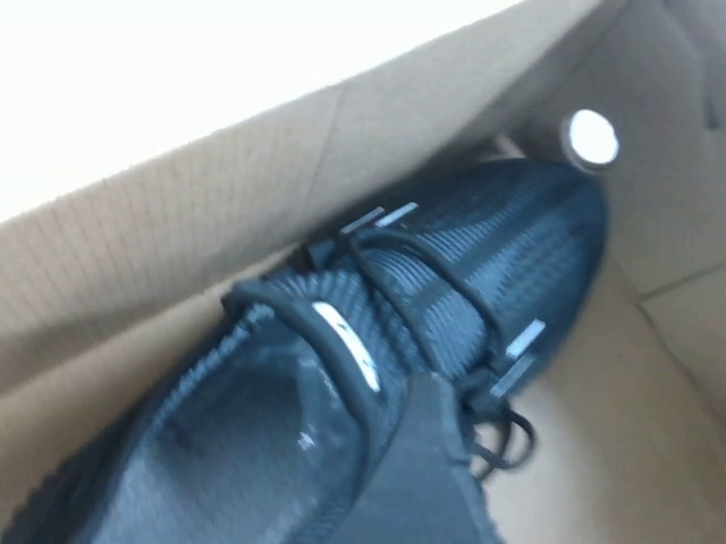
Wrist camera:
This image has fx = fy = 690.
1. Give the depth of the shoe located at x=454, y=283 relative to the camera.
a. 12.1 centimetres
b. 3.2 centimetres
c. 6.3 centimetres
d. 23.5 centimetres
d
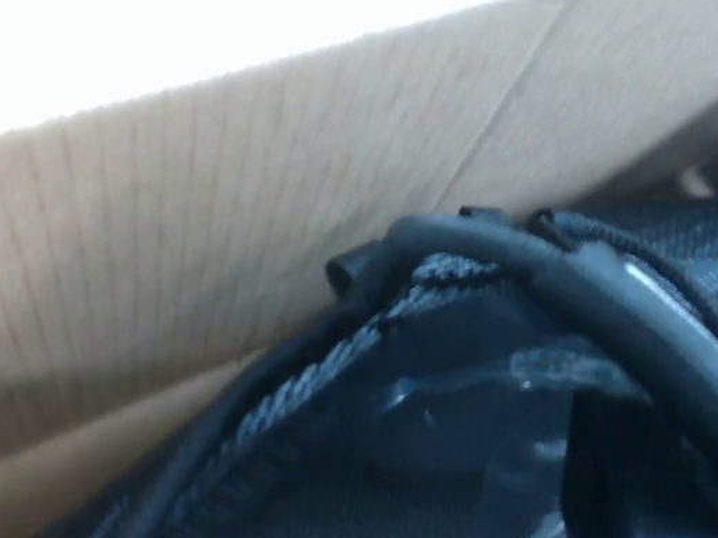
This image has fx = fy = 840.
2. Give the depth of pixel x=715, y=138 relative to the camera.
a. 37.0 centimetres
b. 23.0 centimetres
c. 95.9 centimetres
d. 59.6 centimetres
b
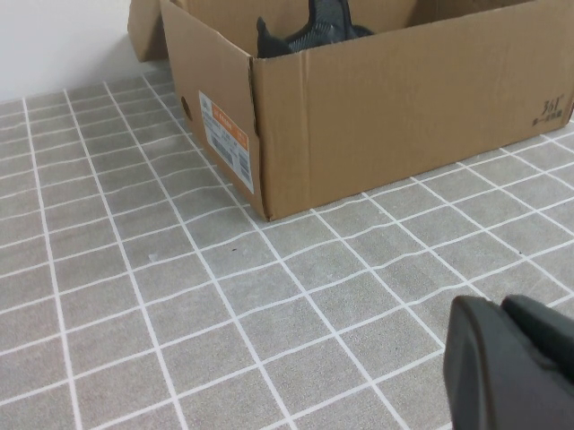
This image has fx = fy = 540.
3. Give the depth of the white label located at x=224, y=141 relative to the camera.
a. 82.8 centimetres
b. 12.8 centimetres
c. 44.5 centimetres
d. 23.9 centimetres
c
